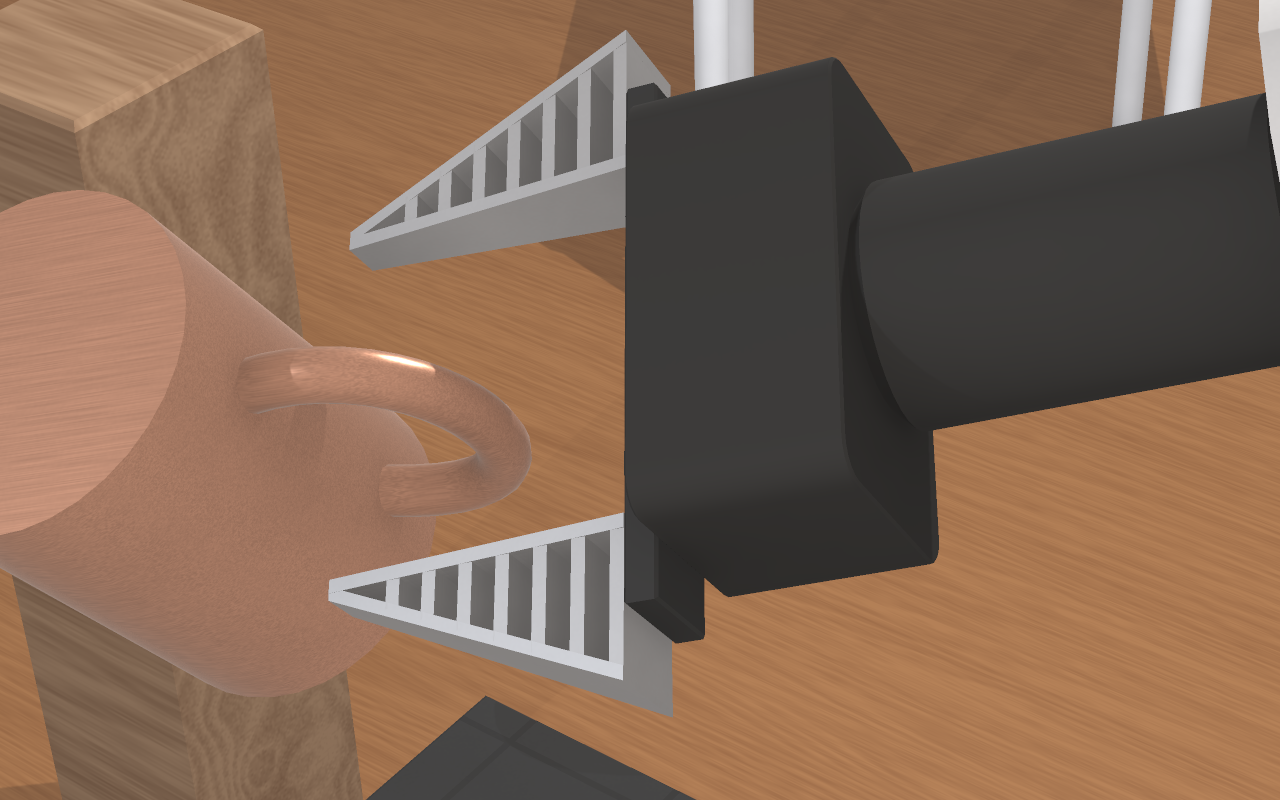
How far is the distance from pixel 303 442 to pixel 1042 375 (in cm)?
13.7

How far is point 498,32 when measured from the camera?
2.679m

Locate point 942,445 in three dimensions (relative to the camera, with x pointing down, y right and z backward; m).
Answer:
(0.037, 0.247, -2.041)

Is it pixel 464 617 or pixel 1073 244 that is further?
pixel 464 617

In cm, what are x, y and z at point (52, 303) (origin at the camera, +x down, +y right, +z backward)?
(-1.7, -10.2, -43.2)

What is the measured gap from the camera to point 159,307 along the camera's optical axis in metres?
0.421

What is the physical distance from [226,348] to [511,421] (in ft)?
0.169

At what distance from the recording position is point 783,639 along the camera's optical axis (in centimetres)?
184.8

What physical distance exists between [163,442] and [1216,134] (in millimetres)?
177

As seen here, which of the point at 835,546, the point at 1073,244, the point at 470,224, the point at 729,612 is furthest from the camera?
the point at 729,612

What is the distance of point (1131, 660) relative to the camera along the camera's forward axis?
181.7cm

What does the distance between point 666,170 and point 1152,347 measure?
86 mm

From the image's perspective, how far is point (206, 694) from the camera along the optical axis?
1488 millimetres

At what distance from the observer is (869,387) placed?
396 millimetres

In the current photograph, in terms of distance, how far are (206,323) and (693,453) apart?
0.091 metres

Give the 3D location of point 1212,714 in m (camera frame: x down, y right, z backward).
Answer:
(0.223, 0.406, -1.767)

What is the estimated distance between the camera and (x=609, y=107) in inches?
17.86

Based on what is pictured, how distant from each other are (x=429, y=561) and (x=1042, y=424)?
1.679 meters

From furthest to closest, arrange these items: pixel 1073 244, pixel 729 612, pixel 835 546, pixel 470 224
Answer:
pixel 729 612 → pixel 470 224 → pixel 835 546 → pixel 1073 244

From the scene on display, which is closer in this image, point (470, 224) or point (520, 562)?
point (520, 562)

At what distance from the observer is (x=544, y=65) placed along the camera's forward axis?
261.3 centimetres

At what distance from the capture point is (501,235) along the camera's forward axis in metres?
0.456
